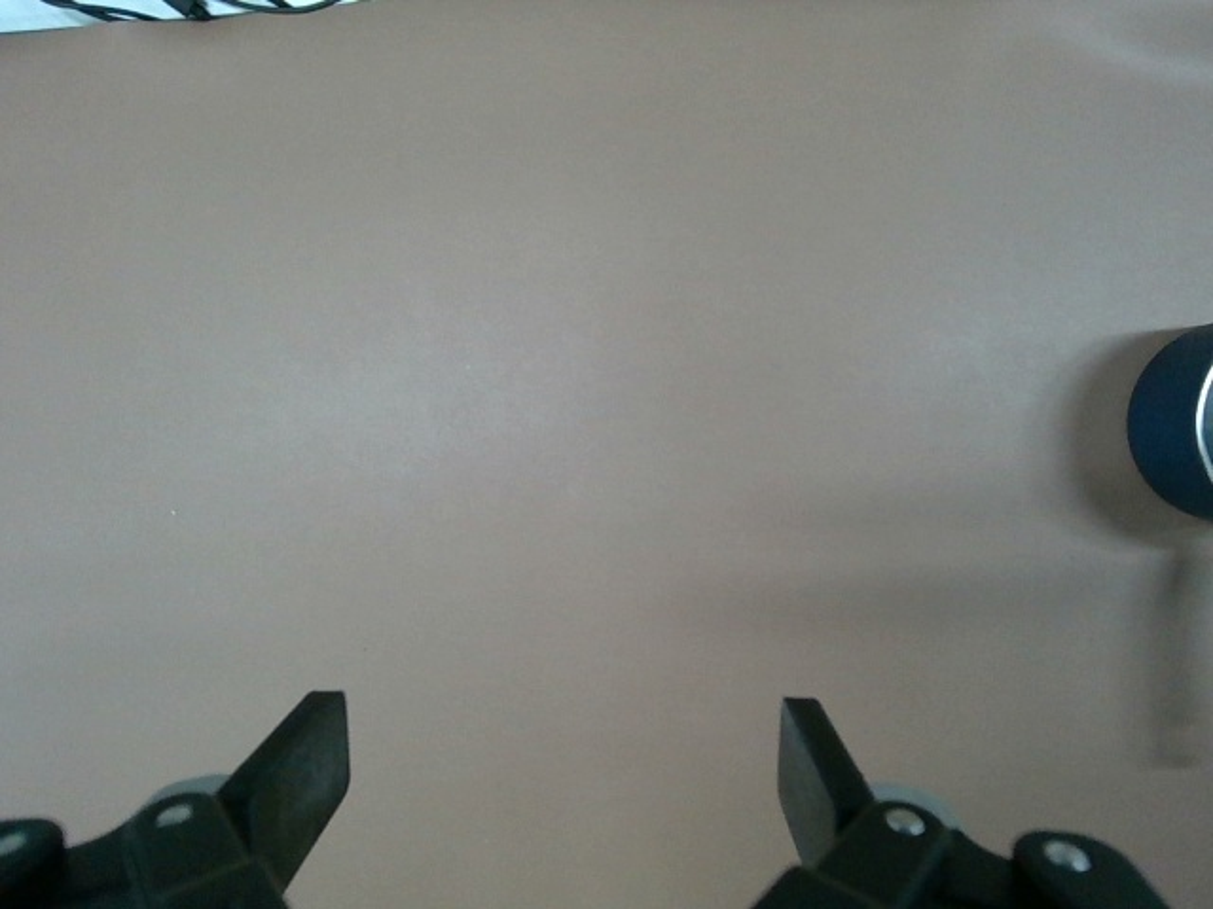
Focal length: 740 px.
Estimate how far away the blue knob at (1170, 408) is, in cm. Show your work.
True size ≈ 12.4 cm
Opposite edges: (1170, 343), (1170, 502)
Apparent size = 502 - 343 = 159 px
Distance from the camera = focal length · true size / apparent size = 740 · 12.4 / 159 = 57.7 cm
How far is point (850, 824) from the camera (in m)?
0.112
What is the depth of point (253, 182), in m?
0.626
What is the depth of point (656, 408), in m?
0.610
